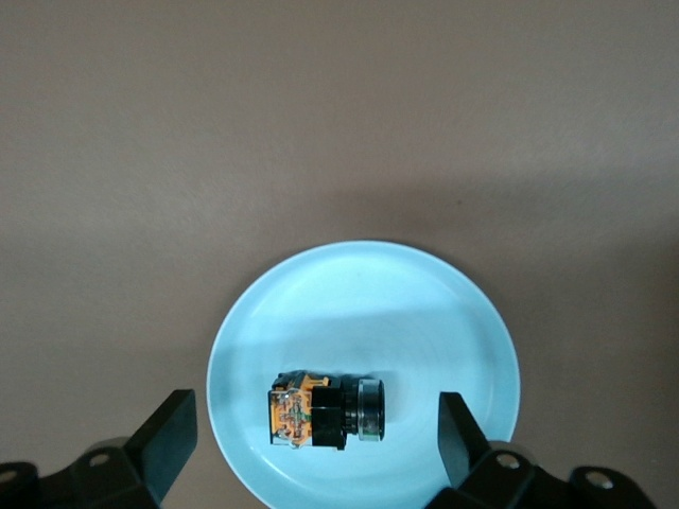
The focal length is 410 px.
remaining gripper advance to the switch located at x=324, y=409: 65 mm
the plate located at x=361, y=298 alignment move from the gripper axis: 21 mm right; 30 mm up
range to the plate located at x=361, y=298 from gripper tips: 97 mm
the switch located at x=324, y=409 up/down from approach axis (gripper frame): 29 mm down
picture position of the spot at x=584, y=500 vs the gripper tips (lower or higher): lower
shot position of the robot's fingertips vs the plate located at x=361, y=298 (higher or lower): lower
